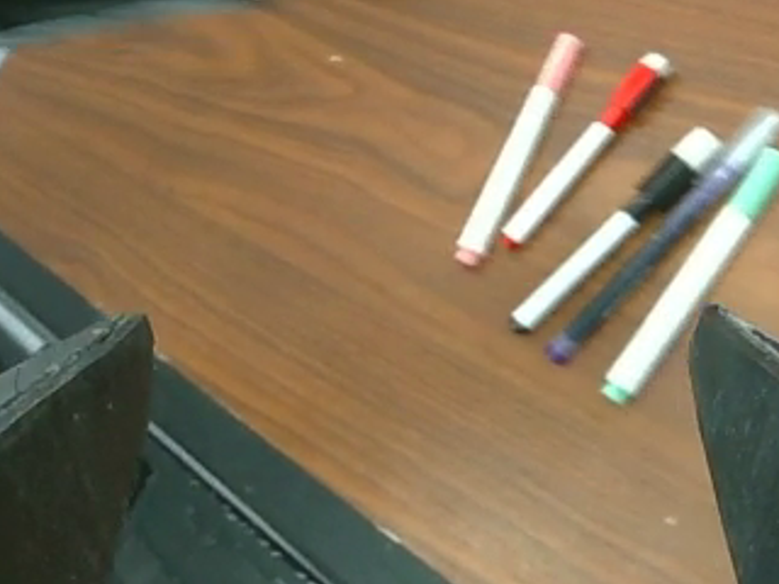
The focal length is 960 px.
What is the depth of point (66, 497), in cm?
11.5
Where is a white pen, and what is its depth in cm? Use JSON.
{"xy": [507, 173], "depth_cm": 45.7}
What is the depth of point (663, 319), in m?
0.391
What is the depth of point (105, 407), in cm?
12.9
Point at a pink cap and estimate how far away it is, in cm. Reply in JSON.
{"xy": [565, 52], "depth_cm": 46.6}
